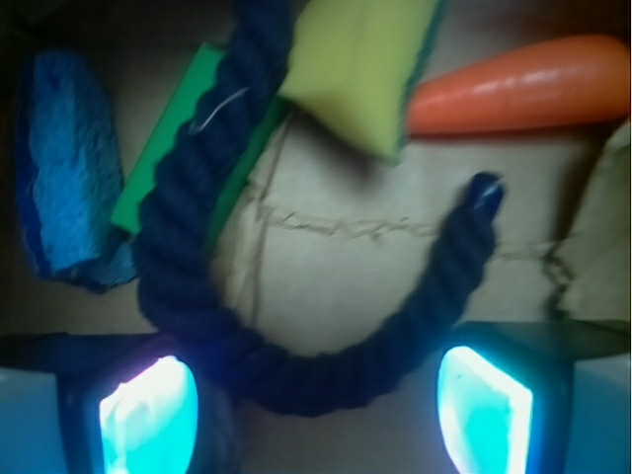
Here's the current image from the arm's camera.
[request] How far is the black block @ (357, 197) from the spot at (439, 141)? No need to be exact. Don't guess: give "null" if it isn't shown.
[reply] null
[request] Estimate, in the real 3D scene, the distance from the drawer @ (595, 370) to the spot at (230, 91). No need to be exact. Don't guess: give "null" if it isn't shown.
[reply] null
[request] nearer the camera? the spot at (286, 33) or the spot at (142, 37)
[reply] That's the spot at (286, 33).
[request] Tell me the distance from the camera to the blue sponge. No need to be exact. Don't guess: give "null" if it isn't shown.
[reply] It's about 86 mm away.
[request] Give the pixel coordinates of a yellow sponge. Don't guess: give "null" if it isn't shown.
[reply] (361, 64)
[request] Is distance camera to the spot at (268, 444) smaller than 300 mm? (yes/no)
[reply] Yes.
